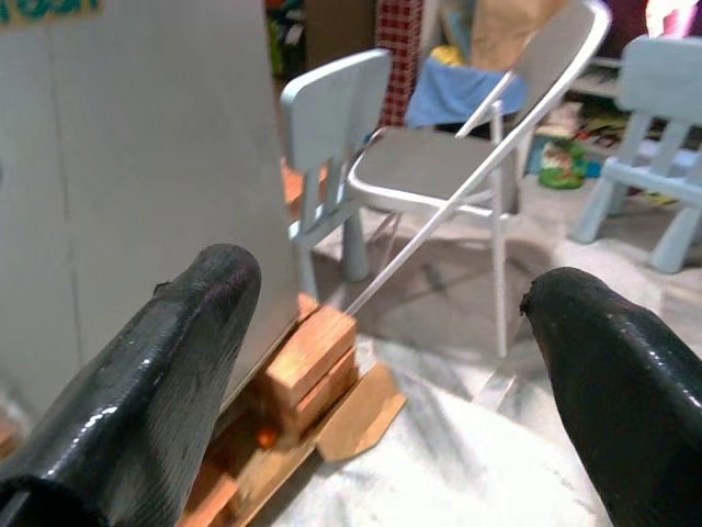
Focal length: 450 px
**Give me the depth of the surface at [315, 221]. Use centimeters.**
98.5

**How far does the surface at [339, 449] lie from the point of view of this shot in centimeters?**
82.9

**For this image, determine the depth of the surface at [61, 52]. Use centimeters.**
36.8

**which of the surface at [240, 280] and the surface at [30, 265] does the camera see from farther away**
surface at [30, 265]

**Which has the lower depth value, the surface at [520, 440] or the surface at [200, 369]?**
surface at [200, 369]

